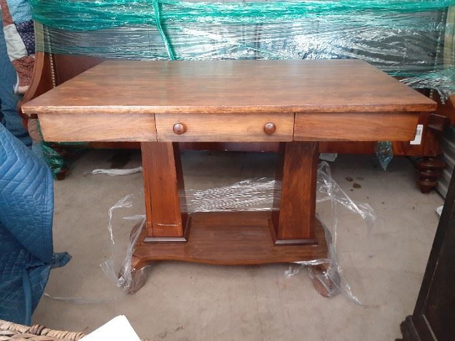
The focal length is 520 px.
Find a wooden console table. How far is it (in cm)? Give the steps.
Pixel: (230, 118)
Edges: (45, 138), (412, 138)
Span in pixels = 412 - 45 = 367 px
Real span ≈ 103.3 cm
Distance = focal length × real span / span in pixels = 520 × 103.3 / 367 = 146.4 cm
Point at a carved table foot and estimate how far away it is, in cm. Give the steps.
Pixel: (429, 173)
Edges: (422, 192), (435, 157)
Span in pixels = √((435 - 422)² + (192 - 157)²) = 37 px
Real span ≈ 15.6 cm
Distance = focal length × real span / span in pixels = 520 × 15.6 / 37 = 219.2 cm
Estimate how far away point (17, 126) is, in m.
2.62
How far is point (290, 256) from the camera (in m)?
1.71
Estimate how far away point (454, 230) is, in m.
1.28
